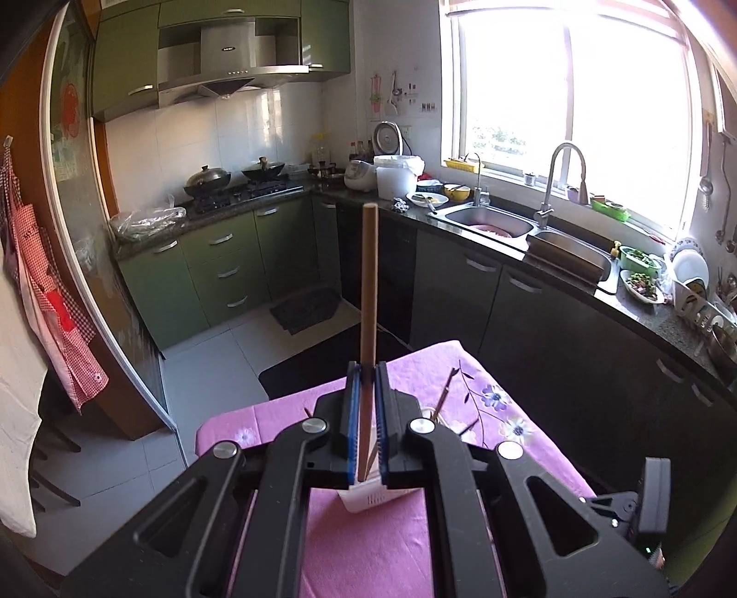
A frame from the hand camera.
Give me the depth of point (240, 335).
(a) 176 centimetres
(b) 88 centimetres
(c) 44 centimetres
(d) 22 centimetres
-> a
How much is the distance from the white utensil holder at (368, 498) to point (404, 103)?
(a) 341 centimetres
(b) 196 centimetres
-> b
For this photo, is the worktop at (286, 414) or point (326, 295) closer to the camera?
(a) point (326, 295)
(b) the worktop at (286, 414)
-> b
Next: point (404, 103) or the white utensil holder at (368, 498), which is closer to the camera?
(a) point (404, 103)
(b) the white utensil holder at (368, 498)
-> b
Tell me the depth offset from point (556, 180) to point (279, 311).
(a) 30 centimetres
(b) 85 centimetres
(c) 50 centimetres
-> b
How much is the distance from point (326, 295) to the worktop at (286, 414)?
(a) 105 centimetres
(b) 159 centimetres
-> b
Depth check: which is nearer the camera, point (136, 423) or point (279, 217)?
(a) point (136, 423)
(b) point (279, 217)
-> a
